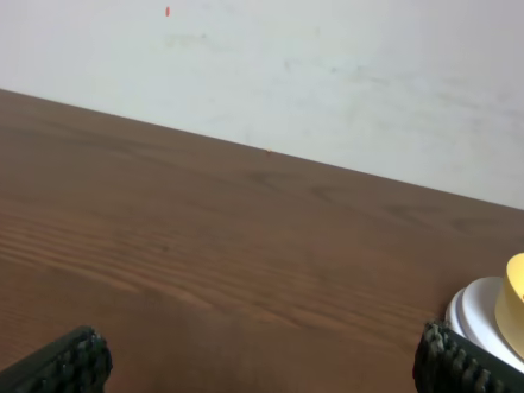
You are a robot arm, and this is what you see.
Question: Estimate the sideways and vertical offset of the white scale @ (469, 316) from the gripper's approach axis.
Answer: 17.1 cm right, 14.6 cm down

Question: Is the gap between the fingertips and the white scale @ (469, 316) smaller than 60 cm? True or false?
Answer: true

